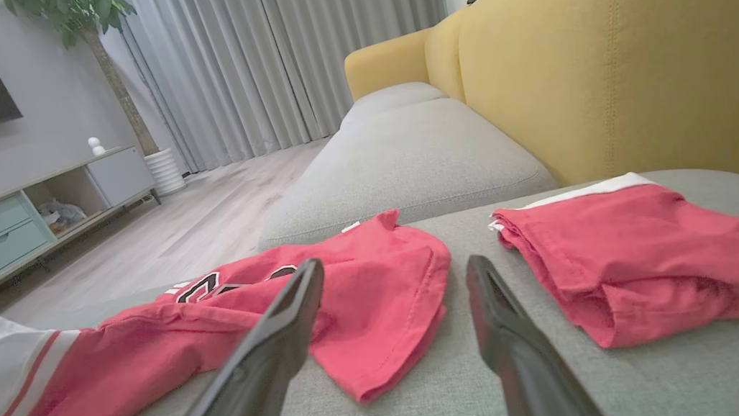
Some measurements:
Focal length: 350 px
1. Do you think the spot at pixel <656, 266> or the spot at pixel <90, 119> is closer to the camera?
The spot at pixel <656, 266>
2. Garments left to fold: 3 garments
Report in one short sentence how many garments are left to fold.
There are 3 garments left to fold.
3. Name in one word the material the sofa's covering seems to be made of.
Fabric
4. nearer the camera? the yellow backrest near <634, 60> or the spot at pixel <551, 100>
The yellow backrest near <634, 60>
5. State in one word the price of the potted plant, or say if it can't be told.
Unknown
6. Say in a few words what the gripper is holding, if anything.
Nothing, it looks empty.
